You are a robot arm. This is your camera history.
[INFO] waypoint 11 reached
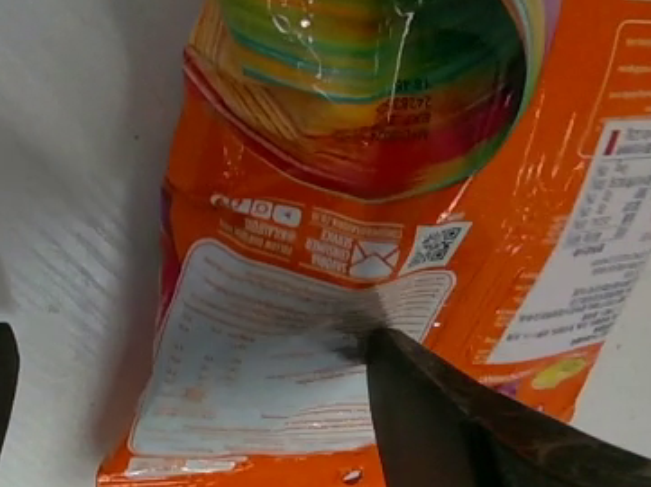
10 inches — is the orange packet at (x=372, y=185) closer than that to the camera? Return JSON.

{"estimate": true}

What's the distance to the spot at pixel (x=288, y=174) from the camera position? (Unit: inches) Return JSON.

{"estimate_in": 5.0}

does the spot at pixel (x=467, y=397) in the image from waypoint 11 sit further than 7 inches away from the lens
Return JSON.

{"estimate": false}

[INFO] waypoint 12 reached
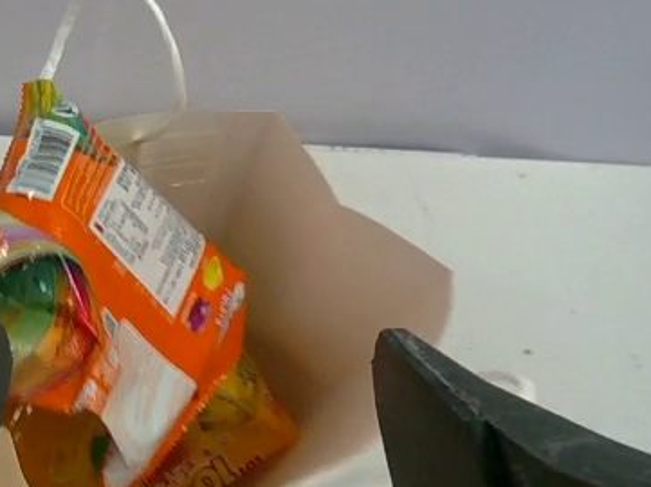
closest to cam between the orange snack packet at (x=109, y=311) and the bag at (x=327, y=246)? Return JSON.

{"estimate": "orange snack packet"}

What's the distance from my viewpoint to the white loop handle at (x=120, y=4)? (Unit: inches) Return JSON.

{"estimate_in": 20.2}

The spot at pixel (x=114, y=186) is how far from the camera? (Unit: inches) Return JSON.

{"estimate_in": 11.0}

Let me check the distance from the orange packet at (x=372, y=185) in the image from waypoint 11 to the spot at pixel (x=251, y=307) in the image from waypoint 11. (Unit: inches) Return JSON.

{"estimate_in": 1.3}

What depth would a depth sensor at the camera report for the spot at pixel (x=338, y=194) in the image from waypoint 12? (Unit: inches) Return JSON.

{"estimate_in": 26.9}

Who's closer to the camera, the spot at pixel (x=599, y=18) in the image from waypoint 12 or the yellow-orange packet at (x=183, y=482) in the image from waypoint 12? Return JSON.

{"estimate": "yellow-orange packet at (x=183, y=482) in the image from waypoint 12"}

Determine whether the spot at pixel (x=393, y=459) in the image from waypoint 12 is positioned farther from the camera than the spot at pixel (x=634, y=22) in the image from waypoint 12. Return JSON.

{"estimate": false}

